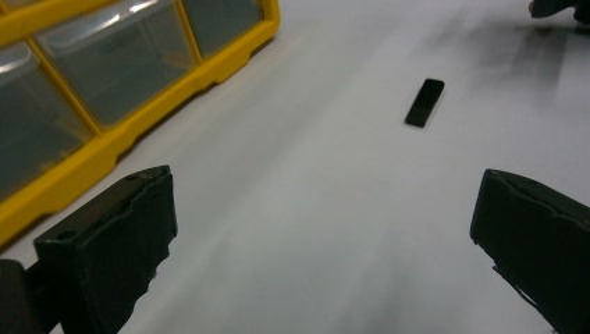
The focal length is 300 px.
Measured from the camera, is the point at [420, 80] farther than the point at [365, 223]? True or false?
True.
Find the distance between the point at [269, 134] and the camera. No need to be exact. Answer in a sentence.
The z-distance from the camera to the point at [269, 134] is 10 inches.
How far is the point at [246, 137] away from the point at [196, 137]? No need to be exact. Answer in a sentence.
The 3D distance between the point at [246, 137] and the point at [196, 137] comes to 2 inches.
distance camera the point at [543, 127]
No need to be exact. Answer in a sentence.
Along the camera's viewing axis, the point at [543, 127] is 9 inches out.
